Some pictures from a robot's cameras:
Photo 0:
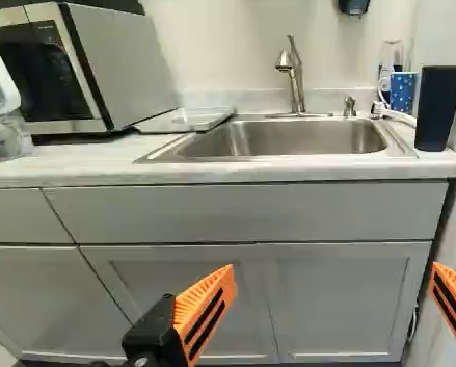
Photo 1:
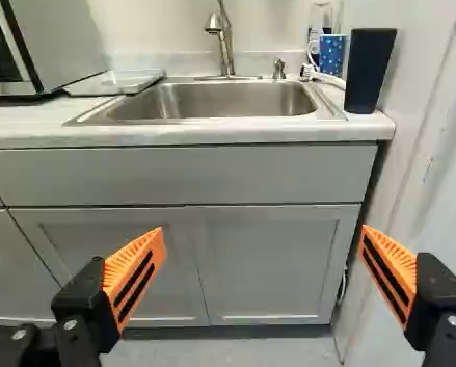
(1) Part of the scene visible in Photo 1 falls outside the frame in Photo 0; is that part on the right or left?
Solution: right
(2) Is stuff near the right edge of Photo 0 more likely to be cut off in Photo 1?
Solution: no
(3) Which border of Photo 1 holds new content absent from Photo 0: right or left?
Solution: right
